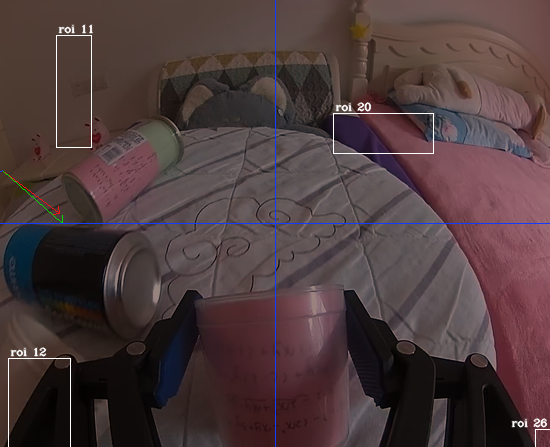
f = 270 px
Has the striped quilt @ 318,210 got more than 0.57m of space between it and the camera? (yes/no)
no

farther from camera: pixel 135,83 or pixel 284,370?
I think pixel 135,83.

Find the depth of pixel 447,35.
0.796m from the camera.

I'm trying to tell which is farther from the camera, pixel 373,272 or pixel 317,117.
It would be pixel 317,117.

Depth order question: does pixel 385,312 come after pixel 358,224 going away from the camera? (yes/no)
no

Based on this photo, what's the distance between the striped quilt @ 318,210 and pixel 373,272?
I'd say 0.078m.

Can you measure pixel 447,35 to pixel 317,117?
It's about 0.803m.

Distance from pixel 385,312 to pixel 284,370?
They're about 0.099m apart.

